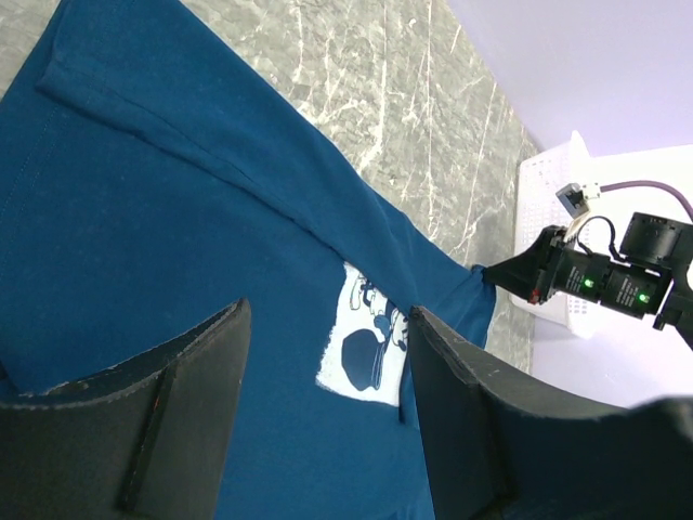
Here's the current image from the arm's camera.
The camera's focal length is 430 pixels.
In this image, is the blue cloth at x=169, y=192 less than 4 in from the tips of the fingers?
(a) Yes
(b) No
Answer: b
